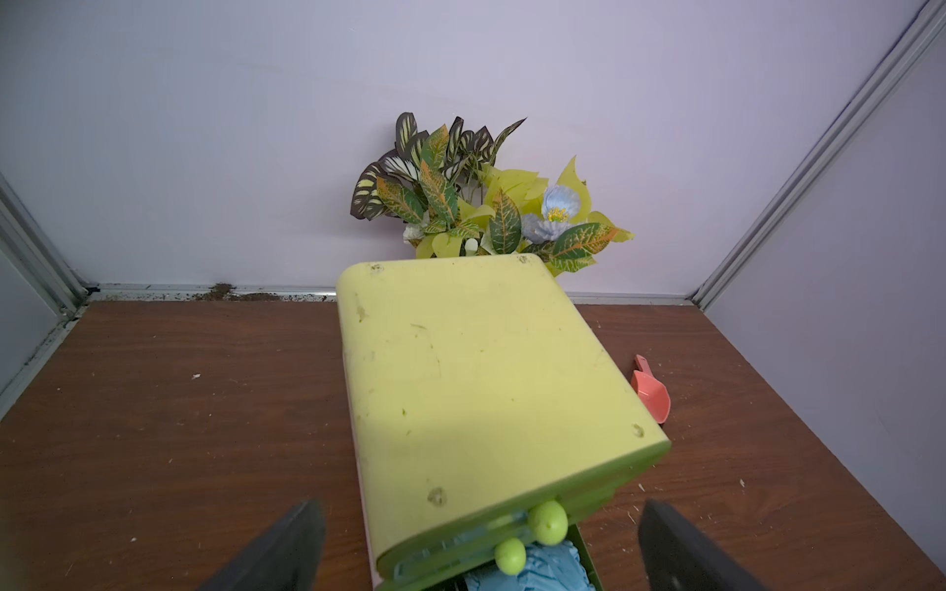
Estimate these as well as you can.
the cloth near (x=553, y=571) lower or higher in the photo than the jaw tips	lower
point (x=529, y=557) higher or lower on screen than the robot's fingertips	lower
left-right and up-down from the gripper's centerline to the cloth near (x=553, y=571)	68 millimeters right, then 222 millimeters down
